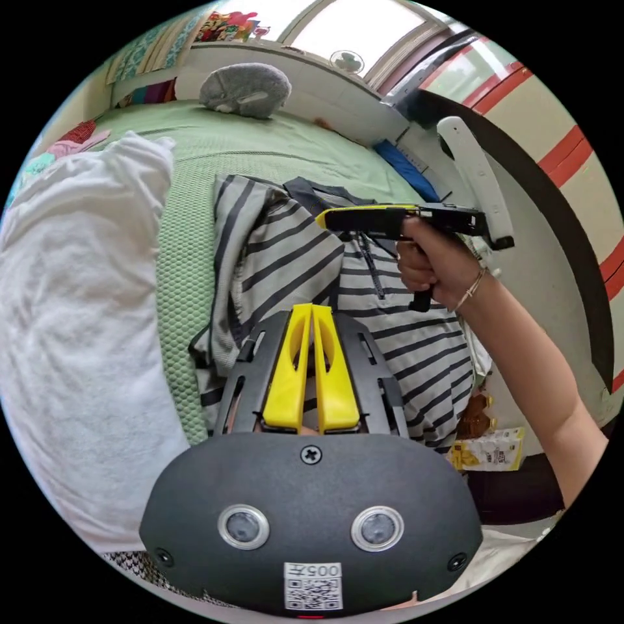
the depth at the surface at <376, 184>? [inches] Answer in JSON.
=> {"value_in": 20.5}
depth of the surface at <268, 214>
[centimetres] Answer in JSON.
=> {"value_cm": 22.1}
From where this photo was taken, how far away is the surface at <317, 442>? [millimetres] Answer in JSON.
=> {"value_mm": 50}
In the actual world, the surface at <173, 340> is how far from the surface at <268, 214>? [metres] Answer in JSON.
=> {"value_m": 0.193}
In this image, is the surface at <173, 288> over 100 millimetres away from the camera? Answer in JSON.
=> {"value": true}
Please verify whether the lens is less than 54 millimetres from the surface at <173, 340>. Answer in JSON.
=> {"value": false}
